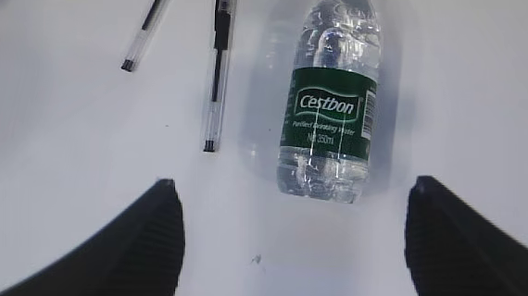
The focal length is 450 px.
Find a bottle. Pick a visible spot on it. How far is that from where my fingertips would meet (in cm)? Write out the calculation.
Where the fingertips would meet: at (291, 192), depth ≈ 12.1 cm
Bottle: at (332, 100), depth ≈ 28.6 cm
Ahead = object depth − fingertip depth = 28.6 − 12.1 = 16.5 cm
Right of the fingertips ≈ 2.4 cm
Down from the fingertips ≈ -2.4 cm
Straight-line distance = √(ahead² + right² + down²) = √(16.5² + 2.4² + (-2.4)²) = 16.8 cm
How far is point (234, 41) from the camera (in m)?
0.369
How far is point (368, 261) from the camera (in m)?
0.316
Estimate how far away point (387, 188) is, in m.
0.325
